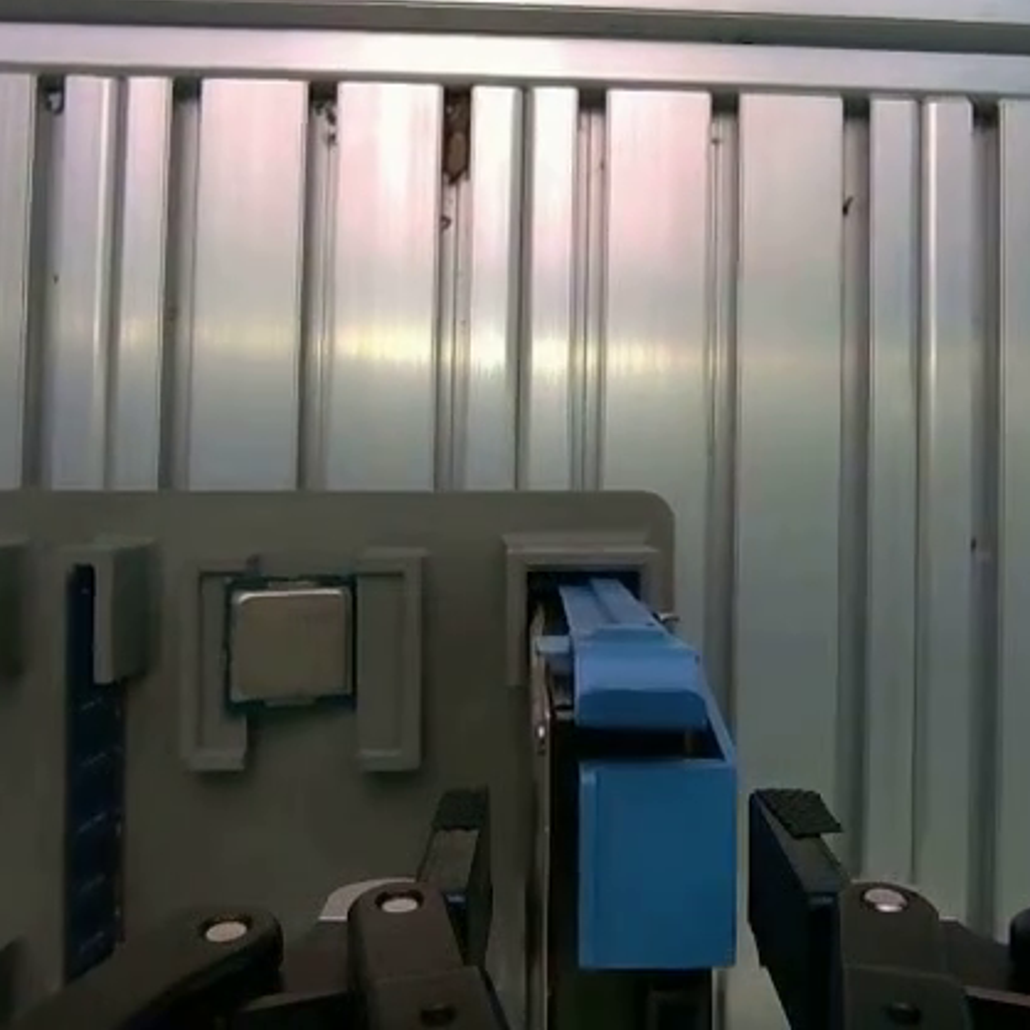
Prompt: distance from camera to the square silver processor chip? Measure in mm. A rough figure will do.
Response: Relative to the camera, the square silver processor chip sits at a depth of 265 mm.

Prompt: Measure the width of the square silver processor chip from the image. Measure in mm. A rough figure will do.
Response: The estimated width of the square silver processor chip is 32 mm.

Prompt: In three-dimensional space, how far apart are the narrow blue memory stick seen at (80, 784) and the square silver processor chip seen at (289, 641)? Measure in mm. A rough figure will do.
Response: Measured in 3D, the distance from the narrow blue memory stick to the square silver processor chip is 63 mm.

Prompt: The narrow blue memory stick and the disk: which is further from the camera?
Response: Depth comparison of the narrow blue memory stick and the disk: the farther is the narrow blue memory stick.

